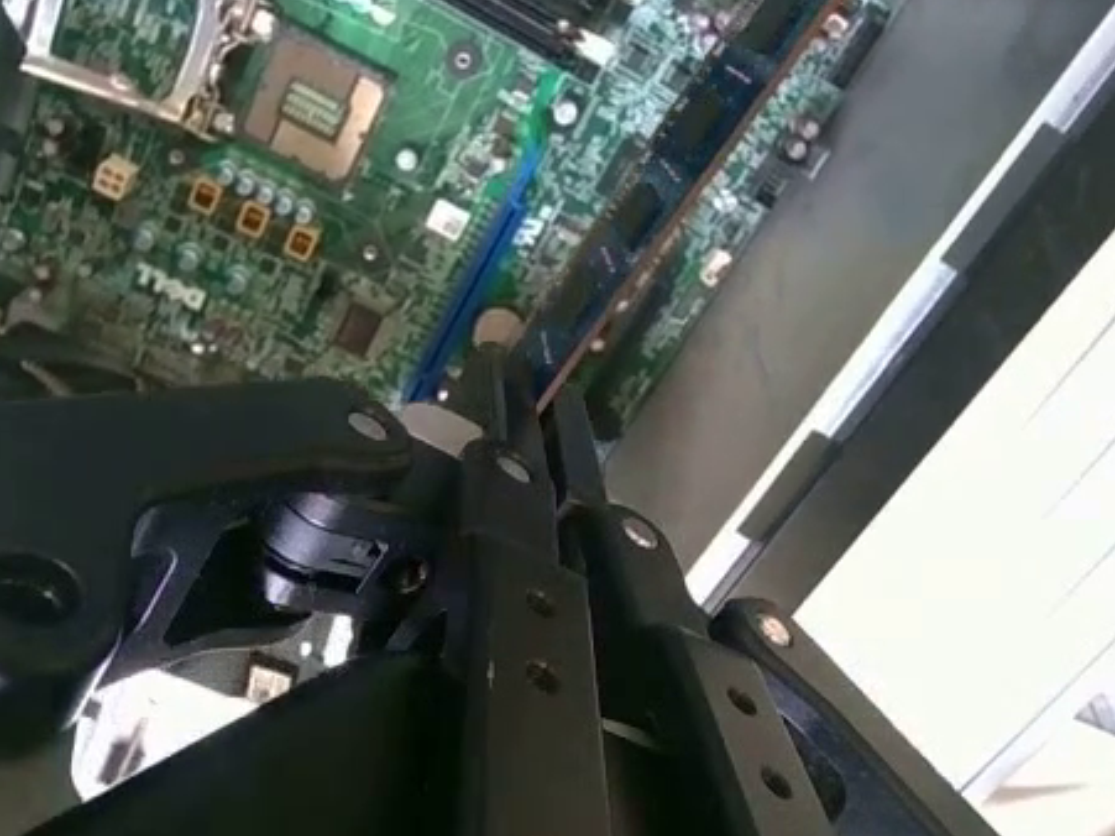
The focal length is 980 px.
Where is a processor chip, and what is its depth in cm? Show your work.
Location: (320, 100)
Opposite edges: (261, 79), (370, 133)
Size in pixels = sqrt((370 - 261)**2 + (133 - 79)**2) = 122 px
True size ~ 4.0 cm
Depth = focal length * true size / size in pixels = 980 * 4.0 / 122 = 32.1 cm
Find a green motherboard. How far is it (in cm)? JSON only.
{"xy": [297, 243], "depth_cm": 35.3}
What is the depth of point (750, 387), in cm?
31.4
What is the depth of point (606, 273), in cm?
15.1
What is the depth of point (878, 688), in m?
0.476
